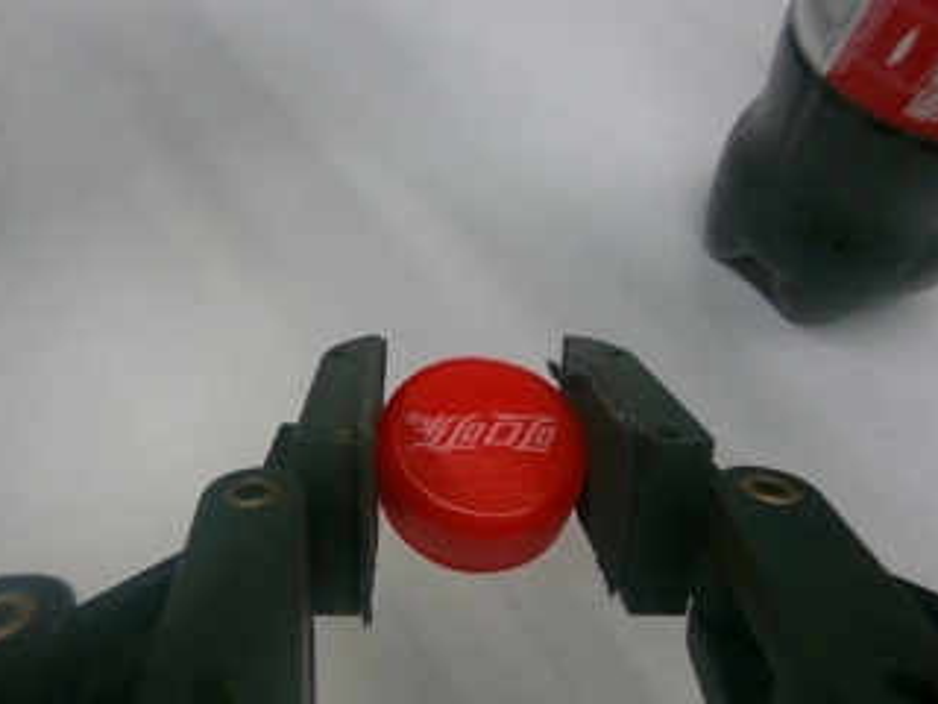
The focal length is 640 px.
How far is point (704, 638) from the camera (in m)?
0.070
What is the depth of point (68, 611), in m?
0.057
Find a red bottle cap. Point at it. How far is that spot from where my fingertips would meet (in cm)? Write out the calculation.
Where the fingertips would meet: at (465, 388), depth ≈ 11.2 cm
Red bottle cap: at (479, 467), depth ≈ 8.3 cm
Forward = object depth − fingertip depth = 8.3 − 11.2 = -2.9 cm
Right of the fingertips ≈ -0.1 cm
Down from the fingertips ≈ 0.9 cm
Total distance = √(forward² + right² + down²) = √((-2.9)² + (-0.1)² + 0.9²) = 3.0 cm
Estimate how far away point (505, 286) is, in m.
0.178
